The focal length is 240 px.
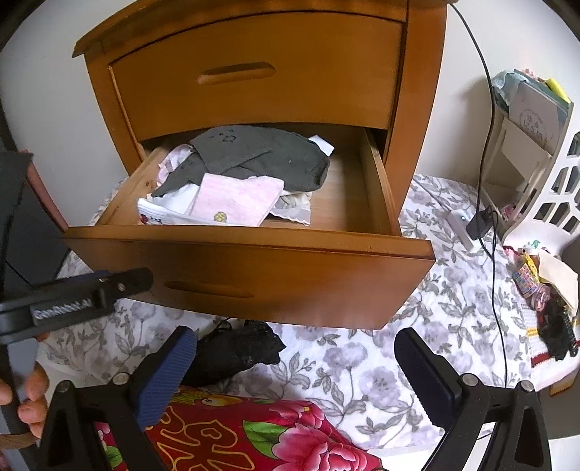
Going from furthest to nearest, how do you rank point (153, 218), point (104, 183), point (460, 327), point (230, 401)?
point (104, 183) > point (460, 327) > point (230, 401) > point (153, 218)

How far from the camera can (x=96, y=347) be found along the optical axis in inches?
13.60

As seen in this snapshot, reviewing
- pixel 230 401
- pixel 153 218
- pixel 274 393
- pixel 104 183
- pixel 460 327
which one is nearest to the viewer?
pixel 153 218

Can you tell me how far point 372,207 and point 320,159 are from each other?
3.59 inches

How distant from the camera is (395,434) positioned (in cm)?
24.4

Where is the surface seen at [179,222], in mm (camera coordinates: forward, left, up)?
(200, 100, 13)

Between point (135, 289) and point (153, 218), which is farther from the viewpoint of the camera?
point (153, 218)

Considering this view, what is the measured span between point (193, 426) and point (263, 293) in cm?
15.4

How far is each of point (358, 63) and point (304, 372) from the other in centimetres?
42.8

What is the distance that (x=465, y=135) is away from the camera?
21.03 inches

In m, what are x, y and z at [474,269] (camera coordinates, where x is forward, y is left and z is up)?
(0.424, -0.422, -0.067)

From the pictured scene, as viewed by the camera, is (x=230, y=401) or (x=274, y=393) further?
(x=274, y=393)

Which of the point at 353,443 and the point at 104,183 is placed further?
the point at 104,183

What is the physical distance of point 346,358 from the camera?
0.339 m

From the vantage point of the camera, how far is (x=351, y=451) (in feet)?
0.584

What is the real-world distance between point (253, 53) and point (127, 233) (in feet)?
0.761

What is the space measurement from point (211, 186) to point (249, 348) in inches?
9.20

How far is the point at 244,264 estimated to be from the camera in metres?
0.178

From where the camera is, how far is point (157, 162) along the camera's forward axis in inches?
13.89

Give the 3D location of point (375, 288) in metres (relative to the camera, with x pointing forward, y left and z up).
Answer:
(0.182, -0.070, -0.042)

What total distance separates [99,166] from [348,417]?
125.3 cm

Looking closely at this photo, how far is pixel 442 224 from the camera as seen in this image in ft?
1.685

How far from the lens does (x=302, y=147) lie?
0.961ft
